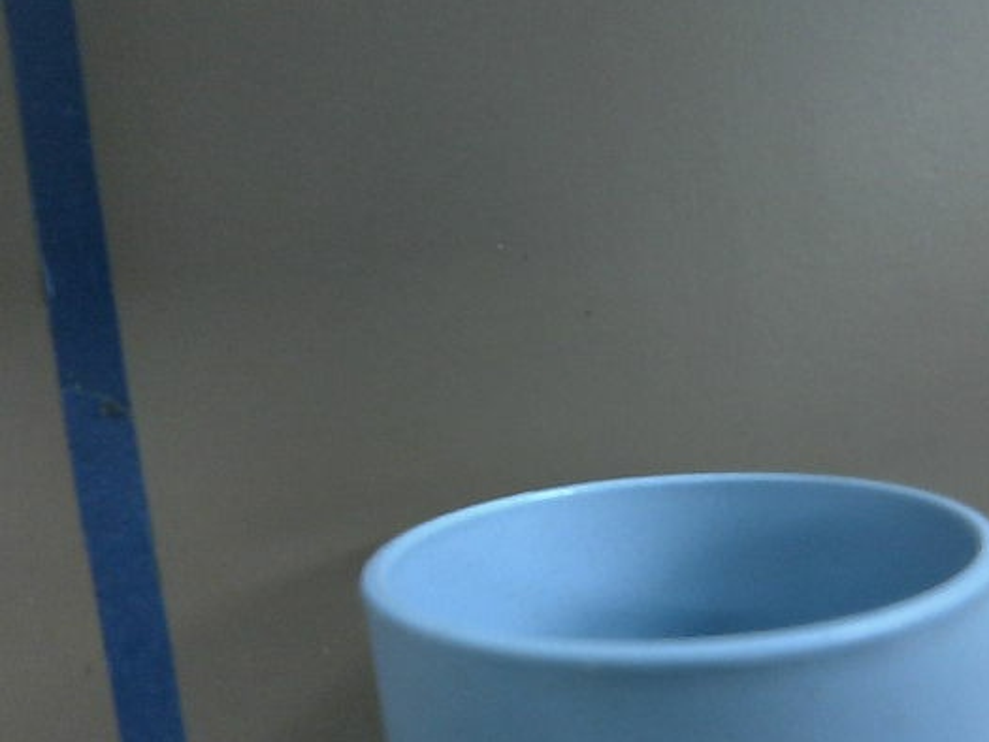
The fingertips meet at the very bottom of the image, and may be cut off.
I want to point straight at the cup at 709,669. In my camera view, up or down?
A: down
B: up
B
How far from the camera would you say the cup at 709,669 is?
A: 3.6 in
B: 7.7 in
A
